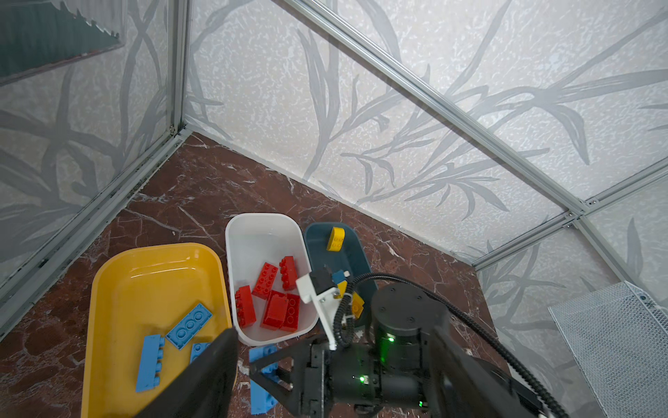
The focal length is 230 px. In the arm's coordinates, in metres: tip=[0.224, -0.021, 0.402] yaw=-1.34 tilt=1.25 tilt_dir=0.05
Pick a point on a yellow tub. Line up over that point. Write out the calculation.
Yellow tub: at (151, 283)
Where the gripper would land: (205, 414)
Error right in the picture ≈ -0.139 m
Error up in the picture ≈ 0.161 m
Picture right, in the arm's axes = (cos(yaw), sin(yaw)) = (cos(-1.34), sin(-1.34)) = (0.229, -0.973)
Picture up, in the arm's axes = (-sin(yaw), cos(yaw)) = (0.973, 0.229)
Move = error right * picture right + error up * picture up = -0.139 * (0.229, -0.973) + 0.161 * (0.973, 0.229) = (0.125, 0.172) m
New position = tip + move = (0.224, -0.021) + (0.125, 0.172) = (0.349, 0.151) m
Distance to move = sqrt(0.125^2 + 0.172^2) = 0.213 m
Lined up already (within 0.02 m)? 0.213 >= 0.02, so no
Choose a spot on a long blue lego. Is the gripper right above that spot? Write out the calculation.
Long blue lego: at (191, 324)
Where the gripper would land: (205, 414)
Error right in the picture ≈ -0.058 m
Error up in the picture ≈ 0.108 m
Picture right, in the arm's axes = (cos(yaw), sin(yaw)) = (cos(-1.34), sin(-1.34)) = (0.229, -0.973)
Picture up, in the arm's axes = (-sin(yaw), cos(yaw)) = (0.973, 0.229)
Move = error right * picture right + error up * picture up = -0.058 * (0.229, -0.973) + 0.108 * (0.973, 0.229) = (0.092, 0.081) m
New position = tip + move = (0.224, -0.021) + (0.092, 0.081) = (0.316, 0.060) m
Distance to move = sqrt(0.092^2 + 0.081^2) = 0.123 m
Lined up (within 0.02 m)? 0.123 >= 0.02, so no
